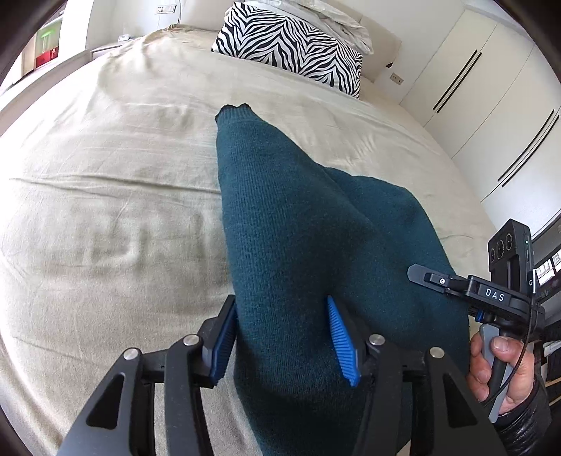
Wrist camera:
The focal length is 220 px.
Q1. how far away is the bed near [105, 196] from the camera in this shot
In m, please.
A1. 0.130 metres

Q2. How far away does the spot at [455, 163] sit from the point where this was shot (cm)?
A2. 140.9 centimetres

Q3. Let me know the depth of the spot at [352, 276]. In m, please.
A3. 0.126 metres

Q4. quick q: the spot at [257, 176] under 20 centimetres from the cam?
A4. Yes

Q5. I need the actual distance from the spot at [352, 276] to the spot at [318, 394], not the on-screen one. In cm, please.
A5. 7.2 centimetres

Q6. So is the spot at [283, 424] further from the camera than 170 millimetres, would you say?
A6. No

